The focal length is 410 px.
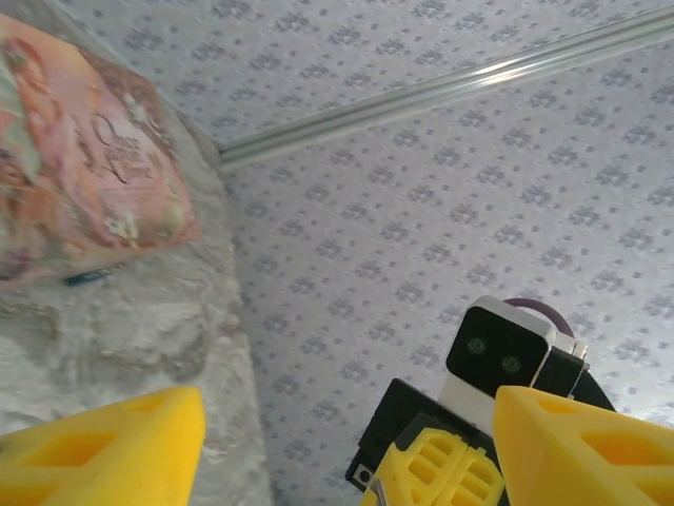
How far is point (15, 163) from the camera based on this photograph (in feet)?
0.84

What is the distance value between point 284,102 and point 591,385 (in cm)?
67.1

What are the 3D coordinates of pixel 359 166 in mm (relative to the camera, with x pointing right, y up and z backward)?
(34, 172, -815)

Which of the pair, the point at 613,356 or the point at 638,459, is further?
the point at 613,356

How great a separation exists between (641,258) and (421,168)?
1.329 feet

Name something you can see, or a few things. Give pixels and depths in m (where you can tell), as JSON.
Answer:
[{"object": "pink box", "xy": [74, 158], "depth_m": 0.306}, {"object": "padlock", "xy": [87, 277]}]

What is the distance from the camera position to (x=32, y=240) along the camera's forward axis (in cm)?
25.4

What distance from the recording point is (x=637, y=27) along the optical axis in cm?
71.9

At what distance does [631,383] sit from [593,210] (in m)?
0.29

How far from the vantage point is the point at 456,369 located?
0.21m

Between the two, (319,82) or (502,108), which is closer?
(319,82)

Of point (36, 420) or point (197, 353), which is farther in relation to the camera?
point (197, 353)

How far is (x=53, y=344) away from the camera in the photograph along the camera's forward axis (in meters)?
0.35

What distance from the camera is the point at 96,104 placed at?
346 millimetres

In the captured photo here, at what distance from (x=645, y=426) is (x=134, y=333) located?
1.554 ft

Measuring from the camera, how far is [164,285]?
52.4 cm

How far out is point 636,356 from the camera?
2.182 feet

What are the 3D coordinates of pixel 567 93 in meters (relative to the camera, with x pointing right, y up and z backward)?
(0.417, 0.297, -0.759)
